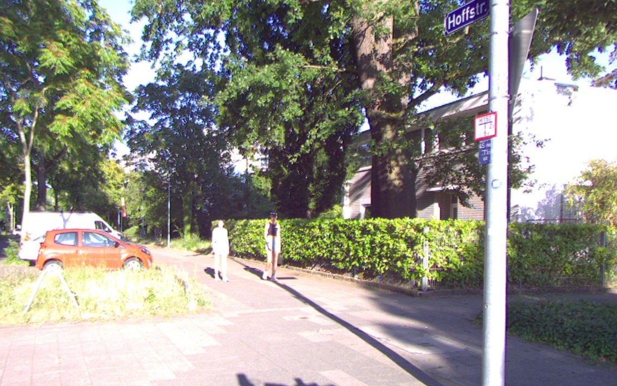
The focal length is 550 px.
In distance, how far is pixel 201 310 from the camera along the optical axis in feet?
30.4

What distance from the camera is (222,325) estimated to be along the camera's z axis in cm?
801

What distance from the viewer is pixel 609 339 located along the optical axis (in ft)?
23.5

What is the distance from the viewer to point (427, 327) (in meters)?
8.17

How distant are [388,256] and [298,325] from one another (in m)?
5.24

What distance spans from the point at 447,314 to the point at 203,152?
28.9 m

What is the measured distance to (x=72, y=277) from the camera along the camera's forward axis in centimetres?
1057

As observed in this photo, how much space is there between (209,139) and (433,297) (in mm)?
28143

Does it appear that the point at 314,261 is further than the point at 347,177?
No

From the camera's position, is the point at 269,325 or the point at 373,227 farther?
the point at 373,227

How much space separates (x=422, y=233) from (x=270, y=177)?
1436 cm

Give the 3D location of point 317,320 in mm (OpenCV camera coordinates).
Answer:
(144, 1914, 8523)

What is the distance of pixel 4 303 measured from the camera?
8.91 m

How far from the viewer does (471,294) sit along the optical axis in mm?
11694

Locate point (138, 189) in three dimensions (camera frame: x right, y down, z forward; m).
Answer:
(-14.89, -0.37, 46.81)

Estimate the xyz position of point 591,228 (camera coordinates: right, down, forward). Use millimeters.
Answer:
(6471, 841, 13700)

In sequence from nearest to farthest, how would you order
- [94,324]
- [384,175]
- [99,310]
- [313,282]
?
1. [94,324]
2. [99,310]
3. [313,282]
4. [384,175]

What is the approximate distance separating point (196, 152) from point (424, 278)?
2764cm

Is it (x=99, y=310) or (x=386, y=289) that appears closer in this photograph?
(x=99, y=310)

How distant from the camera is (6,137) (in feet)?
86.9

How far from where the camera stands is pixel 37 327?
766 centimetres

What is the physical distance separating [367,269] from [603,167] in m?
6.68

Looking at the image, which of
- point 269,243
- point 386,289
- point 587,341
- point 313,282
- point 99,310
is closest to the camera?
point 587,341
